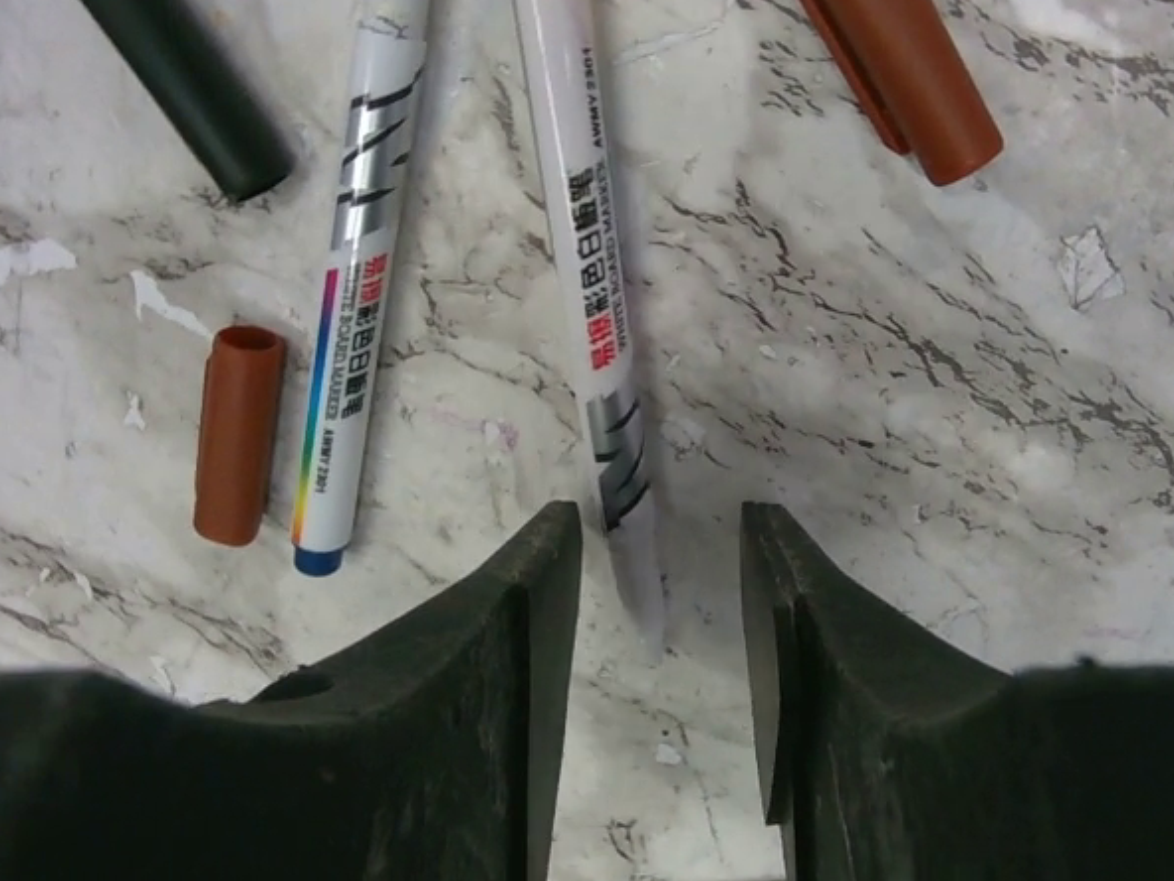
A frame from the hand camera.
Is the red-brown cap at <248, 352> wider than what fits between fingers that open to 0.03 m? Answer yes or no. Answer: no
What 3D move in camera directions (left/right, up/down, forward/back) takes the red-brown cap at <248, 352> to the position of the pen at <389, 50>? [metres] Use signs: + is left and down and forward. Answer: [-0.033, -0.041, -0.024]
